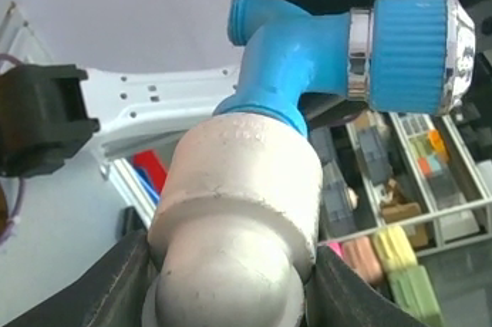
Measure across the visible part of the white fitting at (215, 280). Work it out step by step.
Physical size ≈ 2.9 cm
Endpoints: (158, 278), (301, 283)
Apparent size = √((301 − 158)² + (283 − 278)²) = 143 px
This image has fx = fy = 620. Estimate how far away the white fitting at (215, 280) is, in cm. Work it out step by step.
Depth = focal length × physical size / apparent size = 620 × 2.9 / 143 = 12.6 cm
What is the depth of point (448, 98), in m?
0.191
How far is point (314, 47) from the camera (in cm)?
19.3
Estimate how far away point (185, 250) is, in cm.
12.3
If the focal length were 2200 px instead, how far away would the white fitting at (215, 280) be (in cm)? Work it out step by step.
Depth = focal length × physical size / apparent size = 2200 × 2.9 / 143 = 44.6 cm
